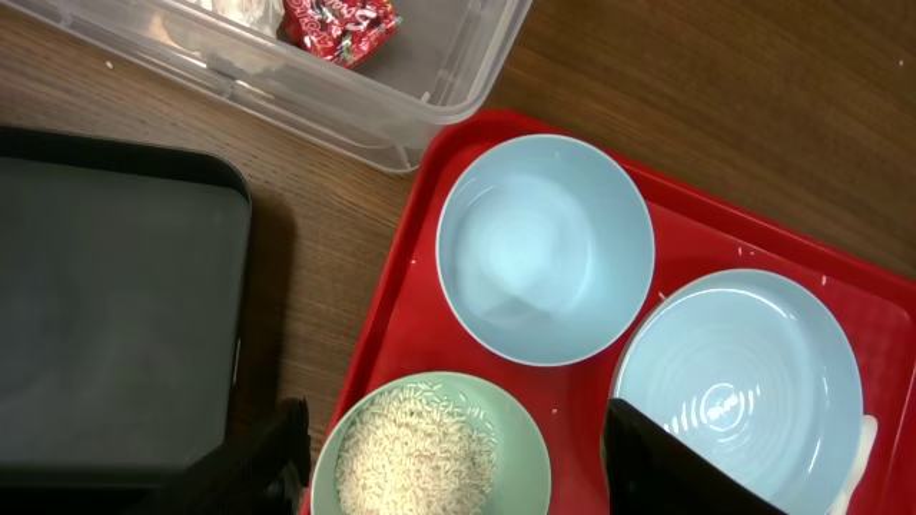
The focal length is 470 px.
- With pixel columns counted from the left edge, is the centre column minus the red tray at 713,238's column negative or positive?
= negative
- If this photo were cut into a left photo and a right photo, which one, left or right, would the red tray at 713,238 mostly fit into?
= right
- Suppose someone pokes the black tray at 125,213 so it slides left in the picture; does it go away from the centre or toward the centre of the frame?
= away from the centre
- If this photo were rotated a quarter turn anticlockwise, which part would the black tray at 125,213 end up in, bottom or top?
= bottom
